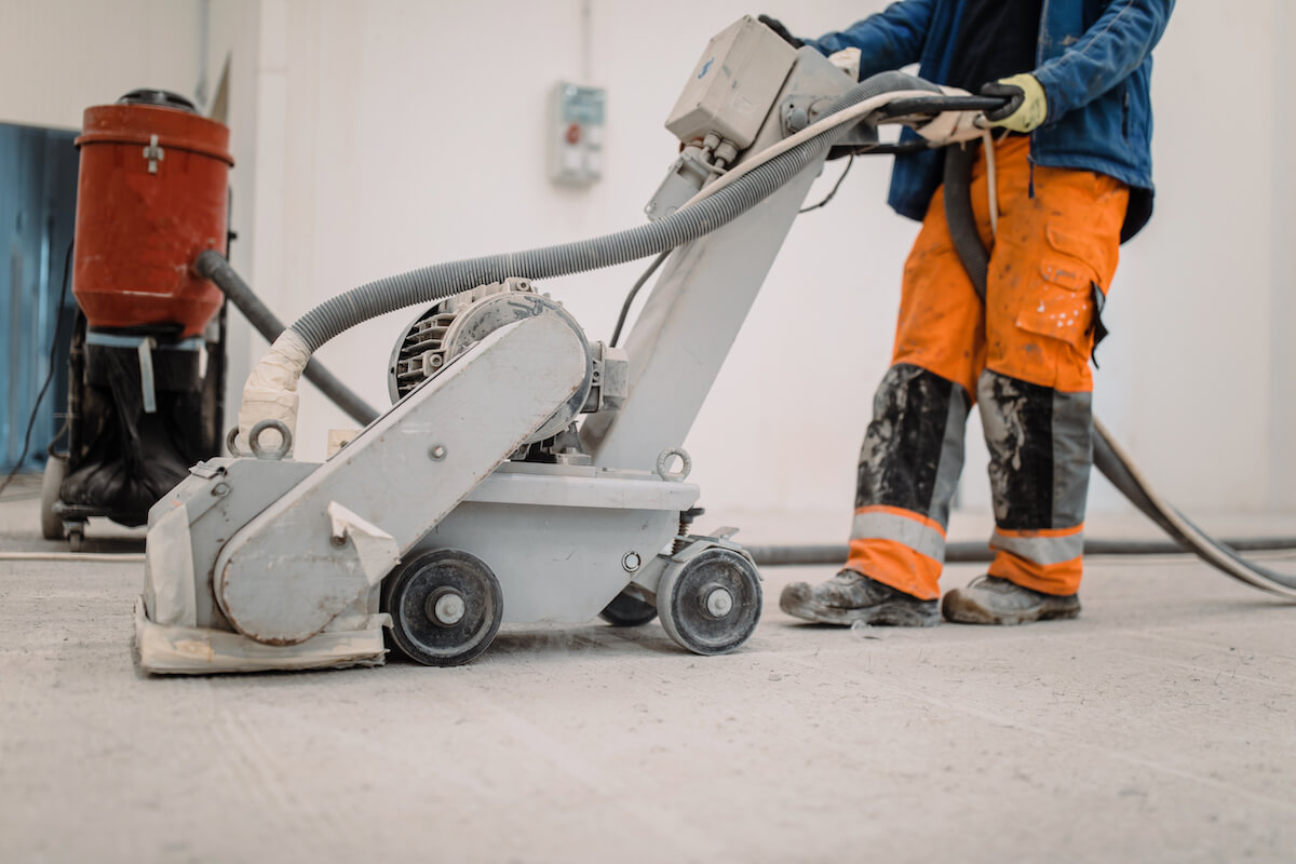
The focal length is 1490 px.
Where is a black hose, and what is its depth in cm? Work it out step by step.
Pixel: (274, 328)
Edge pixels: (199, 255), (369, 422)
Size in pixels = √((369 − 199)² + (422 − 255)²) = 238 px
True size ≈ 56.5 cm
Depth = focal length × true size ÷ size in pixels = 1490 × 56.5 ÷ 238 = 353.7 cm
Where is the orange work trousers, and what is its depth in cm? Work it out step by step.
Pixel: (994, 377)
Edge pixels: (935, 595), (1049, 171)
Size in pixels = √((1049 − 935)² + (595 − 171)²) = 439 px
True size ≈ 84.2 cm
Depth = focal length × true size ÷ size in pixels = 1490 × 84.2 ÷ 439 = 285.8 cm
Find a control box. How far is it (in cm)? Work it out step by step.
Pixel: (733, 84)
Edge pixels: (687, 143), (773, 32)
Size in pixels = √((773 − 687)² + (143 − 32)²) = 140 px
True size ≈ 24.3 cm
Depth = focal length × true size ÷ size in pixels = 1490 × 24.3 ÷ 140 = 258.6 cm
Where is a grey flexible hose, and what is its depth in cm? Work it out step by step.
Pixel: (591, 248)
Edge pixels: (300, 337), (933, 89)
Size in pixels = √((933 − 300)² + (337 − 89)²) = 680 px
True size ≈ 110.8 cm
Depth = focal length × true size ÷ size in pixels = 1490 × 110.8 ÷ 680 = 242.8 cm
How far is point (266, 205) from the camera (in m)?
4.97
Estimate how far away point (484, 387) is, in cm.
221.9
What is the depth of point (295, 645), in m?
2.12
